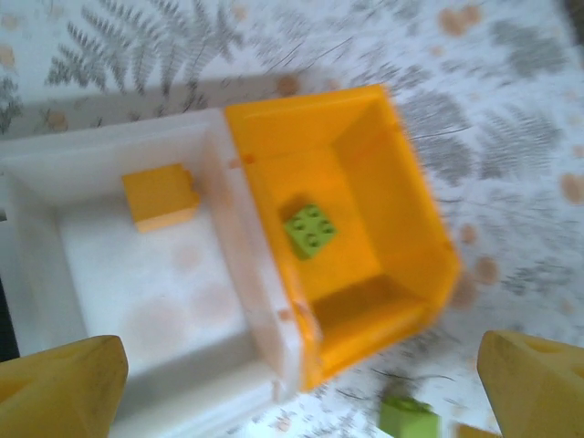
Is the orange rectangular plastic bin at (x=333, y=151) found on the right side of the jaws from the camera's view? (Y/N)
Y.
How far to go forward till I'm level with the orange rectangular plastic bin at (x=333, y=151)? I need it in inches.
9.3 in along the approach axis.
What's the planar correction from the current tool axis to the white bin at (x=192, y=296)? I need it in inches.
Move 2.9 in left and 3.3 in down.
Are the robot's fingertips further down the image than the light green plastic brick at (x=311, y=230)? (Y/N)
Y.
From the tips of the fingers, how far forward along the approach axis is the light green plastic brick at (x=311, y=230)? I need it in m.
Around 0.166 m to go.
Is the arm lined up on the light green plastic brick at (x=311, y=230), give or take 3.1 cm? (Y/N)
N.
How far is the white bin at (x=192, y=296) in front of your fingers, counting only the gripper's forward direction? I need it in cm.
13.1 cm.
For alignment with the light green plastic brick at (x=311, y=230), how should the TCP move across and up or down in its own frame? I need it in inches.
Move 0.4 in right and 2.0 in down.
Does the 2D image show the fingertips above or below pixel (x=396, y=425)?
The fingertips appear above pixel (x=396, y=425) in the 2D image.
